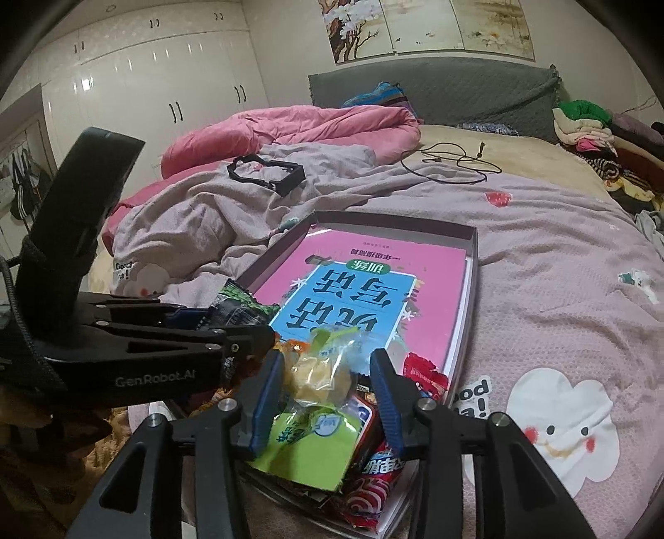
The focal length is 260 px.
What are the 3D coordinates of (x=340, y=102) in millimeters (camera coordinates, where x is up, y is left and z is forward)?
(1655, -94, 1799)

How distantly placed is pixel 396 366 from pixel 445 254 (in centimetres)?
15.0

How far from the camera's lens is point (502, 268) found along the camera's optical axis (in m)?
0.235

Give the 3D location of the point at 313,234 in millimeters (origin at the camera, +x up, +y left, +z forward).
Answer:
(77, 22, 345)

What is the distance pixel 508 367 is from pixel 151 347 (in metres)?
0.221

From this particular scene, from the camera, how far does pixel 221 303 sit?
16.5 centimetres

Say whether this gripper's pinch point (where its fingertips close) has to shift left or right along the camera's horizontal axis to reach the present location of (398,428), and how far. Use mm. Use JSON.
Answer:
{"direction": "right", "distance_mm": 21}

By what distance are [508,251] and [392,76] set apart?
2.059 meters

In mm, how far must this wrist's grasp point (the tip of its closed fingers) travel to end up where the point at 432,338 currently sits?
103

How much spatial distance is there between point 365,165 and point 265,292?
1.436 feet

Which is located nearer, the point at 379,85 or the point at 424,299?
the point at 424,299

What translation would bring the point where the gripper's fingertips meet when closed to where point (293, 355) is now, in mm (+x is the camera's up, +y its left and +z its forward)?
(-3, 23, 18)

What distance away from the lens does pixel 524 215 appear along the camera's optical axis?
0.977ft

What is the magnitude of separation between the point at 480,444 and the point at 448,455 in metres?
0.019

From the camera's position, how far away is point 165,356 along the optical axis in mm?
73

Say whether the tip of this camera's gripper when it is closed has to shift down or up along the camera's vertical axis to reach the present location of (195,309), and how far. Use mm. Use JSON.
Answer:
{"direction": "up", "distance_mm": 23}

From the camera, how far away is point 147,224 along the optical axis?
0.325 metres

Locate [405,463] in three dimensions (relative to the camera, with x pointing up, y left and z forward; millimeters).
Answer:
(-94, -41, 110)

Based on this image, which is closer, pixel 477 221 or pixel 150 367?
pixel 150 367

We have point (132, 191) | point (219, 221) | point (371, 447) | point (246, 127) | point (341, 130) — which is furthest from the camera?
point (132, 191)

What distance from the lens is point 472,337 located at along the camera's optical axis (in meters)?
0.185

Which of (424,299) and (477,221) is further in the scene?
(477,221)

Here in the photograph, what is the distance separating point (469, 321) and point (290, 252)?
0.230 meters

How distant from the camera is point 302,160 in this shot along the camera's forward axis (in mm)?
508

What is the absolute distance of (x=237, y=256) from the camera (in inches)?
14.15

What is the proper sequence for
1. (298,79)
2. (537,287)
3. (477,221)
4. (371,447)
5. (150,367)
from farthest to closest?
1. (298,79)
2. (477,221)
3. (537,287)
4. (371,447)
5. (150,367)

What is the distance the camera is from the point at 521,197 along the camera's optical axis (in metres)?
0.355
